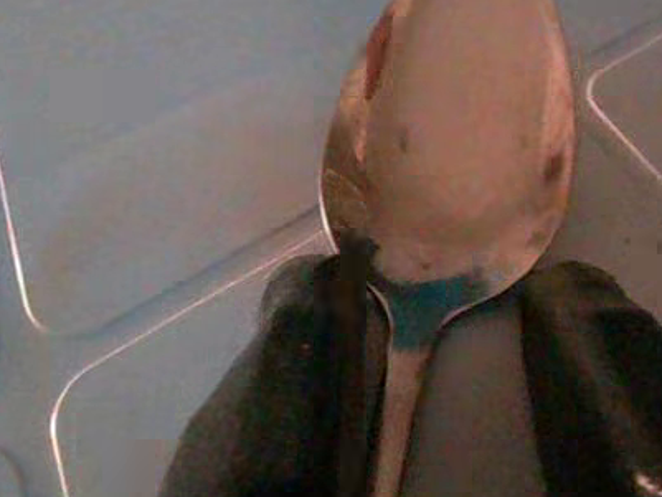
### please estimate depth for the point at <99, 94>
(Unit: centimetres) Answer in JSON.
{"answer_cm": 13.0}

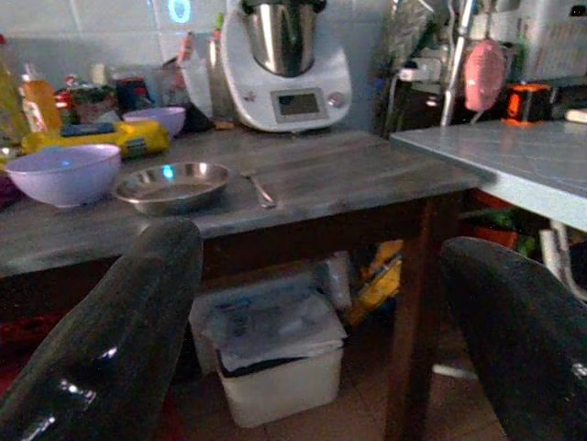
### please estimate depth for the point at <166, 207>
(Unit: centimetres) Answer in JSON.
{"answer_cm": 44.7}

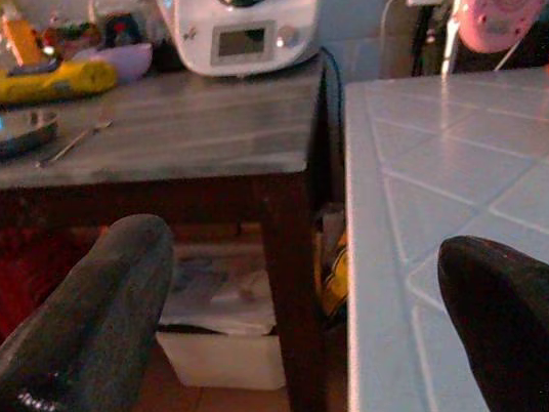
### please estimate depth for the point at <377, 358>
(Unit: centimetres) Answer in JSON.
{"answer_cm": 18.4}

